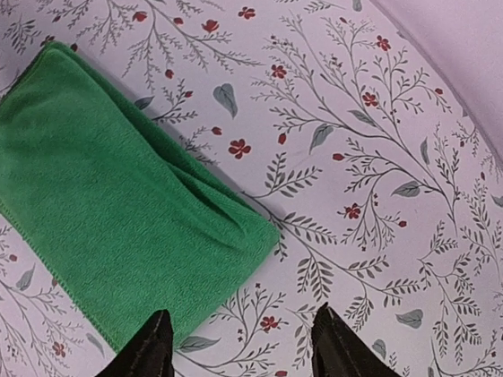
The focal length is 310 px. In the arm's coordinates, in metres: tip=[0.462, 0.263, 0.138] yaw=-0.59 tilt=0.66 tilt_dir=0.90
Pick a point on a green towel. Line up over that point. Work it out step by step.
Green towel: at (131, 223)
Spot straight below the gripper: (232, 276)
Gap right in the picture ≈ -0.074 m
Gap up in the picture ≈ 0.040 m
Picture right, in the arm's axes = (cos(yaw), sin(yaw)) = (cos(-0.59), sin(-0.59)) = (0.831, -0.556)
Picture up, in the arm's axes = (-sin(yaw), cos(yaw)) = (0.556, 0.831)
Move = gap right × picture right + gap up × picture up = -0.074 × (0.831, -0.556) + 0.040 × (0.556, 0.831) = (-0.039, 0.074) m
Goal = tip + move = (0.462, 0.263) + (-0.039, 0.074) = (0.423, 0.337) m
Length of the move = √((-0.039)² + 0.074²) = 0.084 m
Lined up to begin with (within 0.02 m)? 0.084 ≥ 0.02, so no
